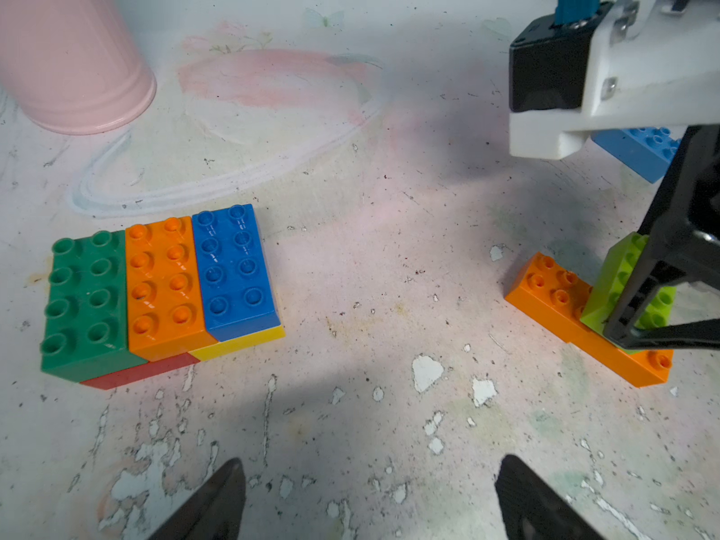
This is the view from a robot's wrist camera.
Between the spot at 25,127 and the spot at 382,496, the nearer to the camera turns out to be the spot at 382,496.
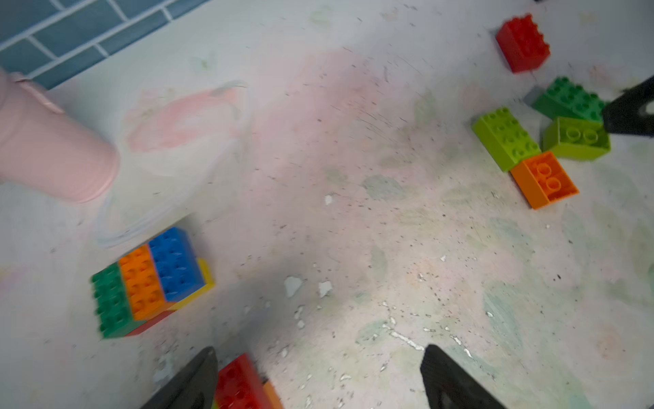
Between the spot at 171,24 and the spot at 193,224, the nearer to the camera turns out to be the spot at 193,224.
